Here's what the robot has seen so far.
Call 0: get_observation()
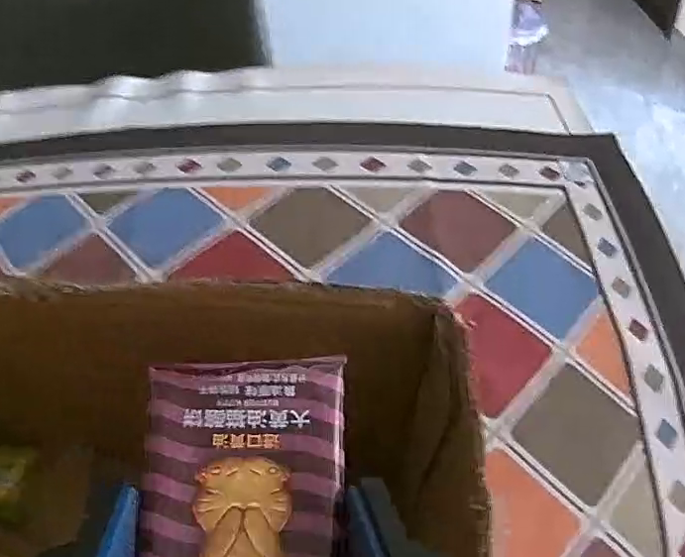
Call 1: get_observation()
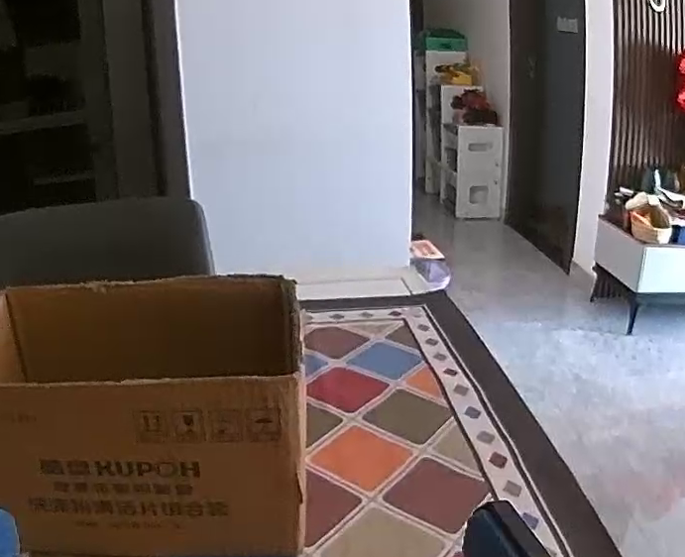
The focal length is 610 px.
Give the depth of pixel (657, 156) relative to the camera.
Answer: Pixel (657, 156) is at a depth of 245.2 cm.
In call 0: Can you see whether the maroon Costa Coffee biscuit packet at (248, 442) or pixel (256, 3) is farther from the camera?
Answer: Of the maroon Costa Coffee biscuit packet at (248, 442) and pixel (256, 3), the one with the larger depth is pixel (256, 3).
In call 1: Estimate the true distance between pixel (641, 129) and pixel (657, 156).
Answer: The real-world distance between pixel (641, 129) and pixel (657, 156) is approximately 14.9 cm.
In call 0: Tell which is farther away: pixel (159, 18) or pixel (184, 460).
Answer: Out of pixel (159, 18) and pixel (184, 460), the one further from the camera is pixel (159, 18).
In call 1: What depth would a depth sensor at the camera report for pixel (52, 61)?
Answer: Seen from the camera, pixel (52, 61) lies at a depth of 251.0 cm.
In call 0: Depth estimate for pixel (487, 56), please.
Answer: The depth of pixel (487, 56) is 136.2 cm.
